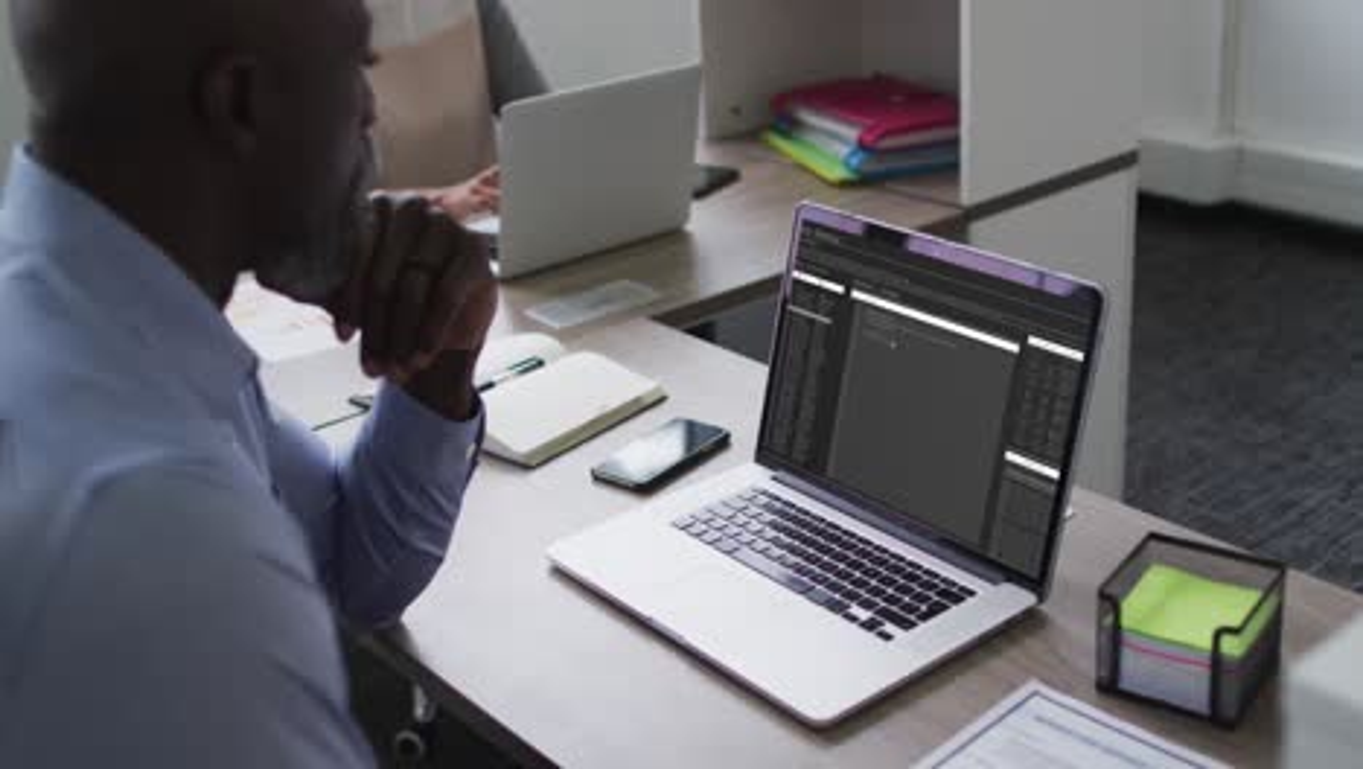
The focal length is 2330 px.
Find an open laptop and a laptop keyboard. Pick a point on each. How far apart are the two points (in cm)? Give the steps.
Open laptop: pixel (875, 473), depth ≈ 193.4 cm
Laptop keyboard: pixel (825, 563), depth ≈ 189.6 cm
Gap across the image ≈ 8.4 cm
Depth gap = 193.4 - 189.6 = 3.8 cm
Straight-line distance = sqrt(gap across the image^2 + depth gap^2) = sqrt(8.4^2 + 3.8^2) = 9.2 cm
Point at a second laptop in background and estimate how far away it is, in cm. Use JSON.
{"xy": [595, 167], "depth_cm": 257.1}
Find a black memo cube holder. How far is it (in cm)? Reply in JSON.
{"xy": [1221, 665], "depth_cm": 168.3}
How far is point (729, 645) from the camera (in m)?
1.803
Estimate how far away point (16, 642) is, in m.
1.403
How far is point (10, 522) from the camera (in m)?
1.416
